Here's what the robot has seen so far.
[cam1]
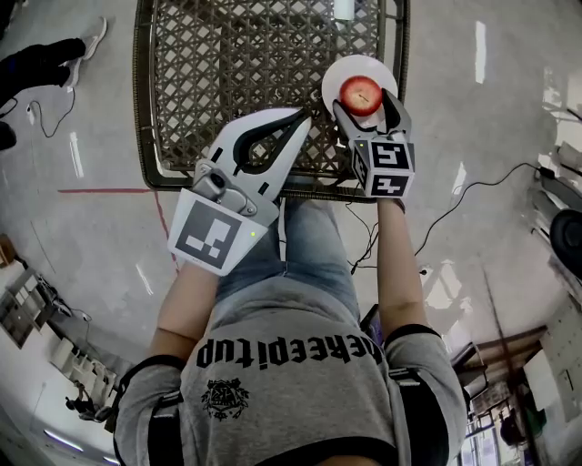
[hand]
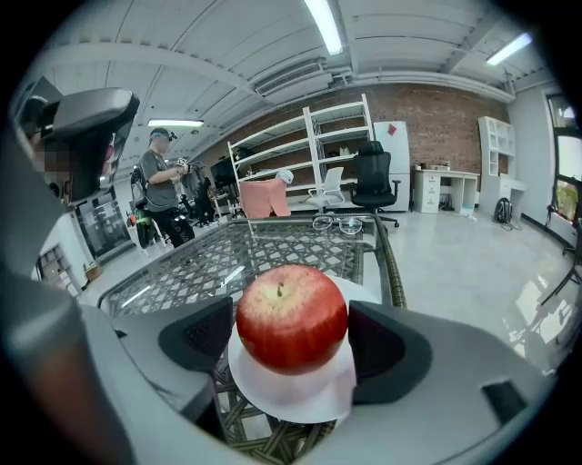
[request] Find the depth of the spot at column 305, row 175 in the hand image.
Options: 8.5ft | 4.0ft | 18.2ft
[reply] 8.5ft
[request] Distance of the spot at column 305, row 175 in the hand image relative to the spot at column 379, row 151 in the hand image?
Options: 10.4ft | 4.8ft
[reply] 4.8ft
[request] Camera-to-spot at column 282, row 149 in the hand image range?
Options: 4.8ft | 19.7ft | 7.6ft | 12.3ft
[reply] 7.6ft
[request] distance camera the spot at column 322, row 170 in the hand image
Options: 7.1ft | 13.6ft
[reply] 7.1ft
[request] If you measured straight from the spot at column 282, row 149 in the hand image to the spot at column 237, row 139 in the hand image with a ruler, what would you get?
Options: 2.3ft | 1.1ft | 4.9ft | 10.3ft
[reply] 4.9ft
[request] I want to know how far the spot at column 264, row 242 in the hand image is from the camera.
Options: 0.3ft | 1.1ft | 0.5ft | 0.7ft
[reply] 1.1ft
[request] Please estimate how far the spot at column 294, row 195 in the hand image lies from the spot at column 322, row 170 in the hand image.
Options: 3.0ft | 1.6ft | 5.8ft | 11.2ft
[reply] 3.0ft
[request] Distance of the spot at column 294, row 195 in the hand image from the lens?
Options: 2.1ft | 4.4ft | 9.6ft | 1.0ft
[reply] 9.6ft
